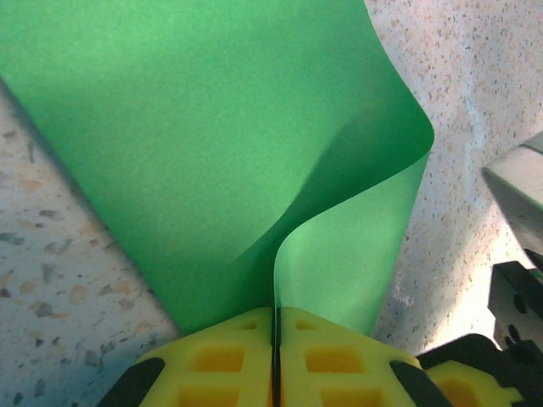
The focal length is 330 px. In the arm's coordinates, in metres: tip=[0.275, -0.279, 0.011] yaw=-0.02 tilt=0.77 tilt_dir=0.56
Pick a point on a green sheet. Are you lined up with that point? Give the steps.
Green sheet: pixel (242, 139)
Where the gripper would land if lowered straight down: (271, 321)
Gap right in the image ≈ -0.010 m
Gap up in the image ≈ 0.052 m
Image right, in the arm's axes = (cos(yaw), sin(yaw)) = (cos(-0.02), sin(-0.02)) = (1.000, -0.020)
Image up, in the arm's axes = (-sin(yaw), cos(yaw)) = (0.020, 1.000)
Move = gap right * image right + gap up * image up = -0.010 * (1.000, -0.020) + 0.052 * (0.020, 1.000) = (-0.009, 0.052) m
Goal = tip + move = (0.275, -0.279) + (-0.009, 0.052) = (0.266, -0.227) m
Length of the move = sqrt((-0.009)^2 + 0.052^2) = 0.053 m
Lined up (within 0.02 m)? 0.053 >= 0.02, so no
